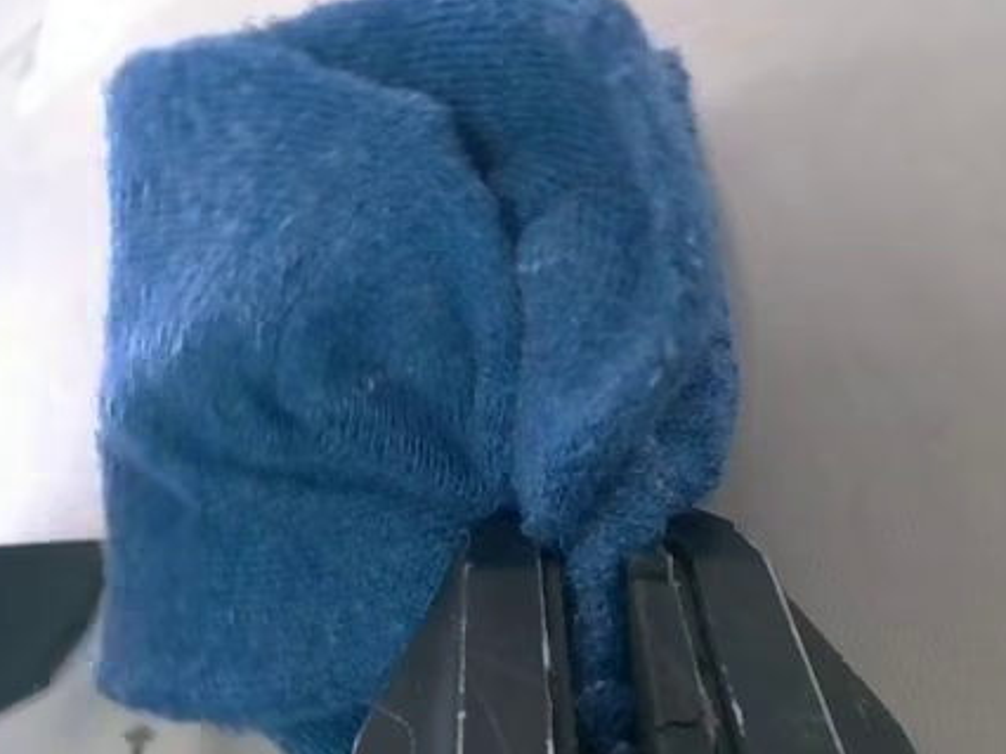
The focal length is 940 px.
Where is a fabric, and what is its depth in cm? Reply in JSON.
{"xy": [416, 282], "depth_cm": 9.4}
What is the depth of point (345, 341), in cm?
9.6
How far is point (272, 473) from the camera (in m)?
0.101
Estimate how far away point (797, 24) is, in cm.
11.1
